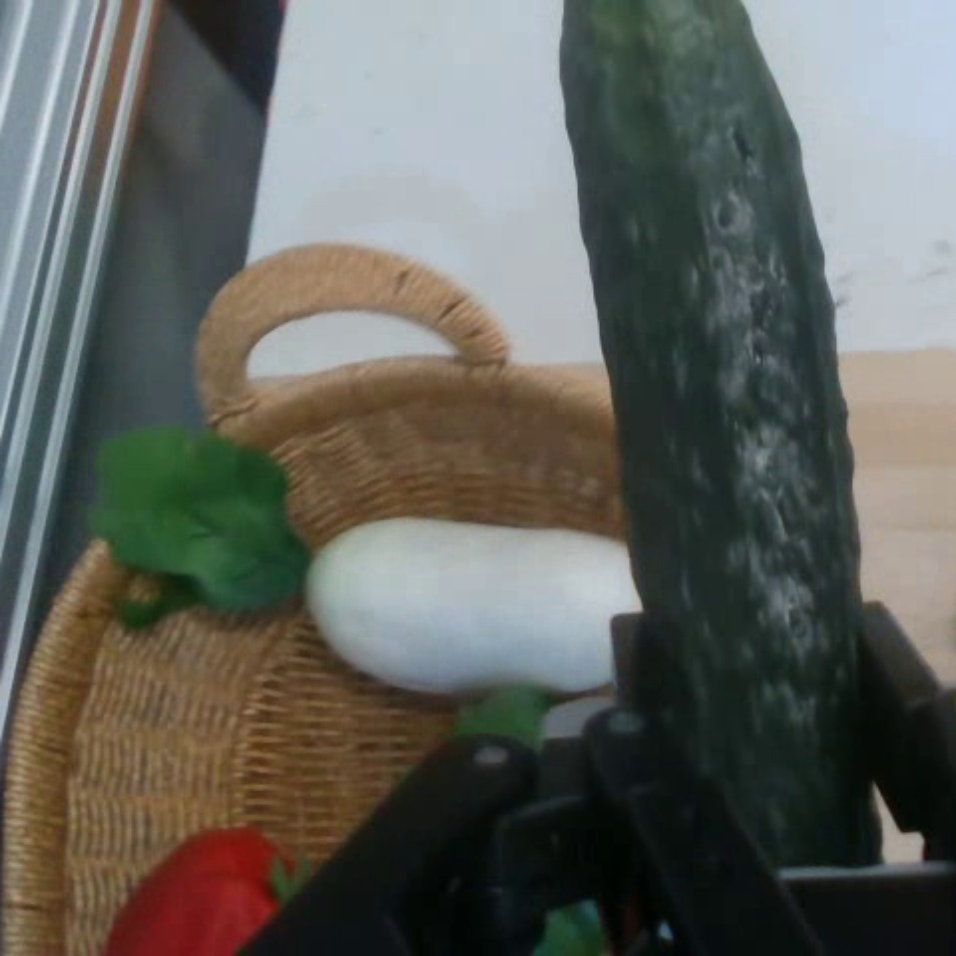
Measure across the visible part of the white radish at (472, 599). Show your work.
Real size ≈ 5.7 cm
Opposite edges: (465, 691), (478, 524)
Size in pixels = √((478 − 465)² + (691 − 524)²) = 168 px
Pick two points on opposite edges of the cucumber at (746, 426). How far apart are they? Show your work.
Real size ≈ 3.1 cm
Opposite edges: (620, 446), (845, 412)
Size in pixels = √((845 − 620)² + (446 − 412)²) = 228 px
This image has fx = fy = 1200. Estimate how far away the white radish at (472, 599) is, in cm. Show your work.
Distance = focal length × real size ÷ size in pixels = 1200 × 5.7 ÷ 168 = 40.7 cm
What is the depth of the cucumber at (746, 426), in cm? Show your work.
Distance = focal length × real size ÷ size in pixels = 1200 × 3.1 ÷ 228 = 16.3 cm
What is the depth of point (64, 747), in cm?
42.0
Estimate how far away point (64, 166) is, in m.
0.64
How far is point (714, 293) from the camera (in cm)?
15.8
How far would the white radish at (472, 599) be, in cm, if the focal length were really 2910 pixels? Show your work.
Distance = focal length × real size ÷ size in pixels = 2910 × 5.7 ÷ 168 = 98.7 cm
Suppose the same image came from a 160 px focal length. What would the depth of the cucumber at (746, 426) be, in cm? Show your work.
Distance = focal length × real size ÷ size in pixels = 160 × 3.1 ÷ 228 = 2.2 cm
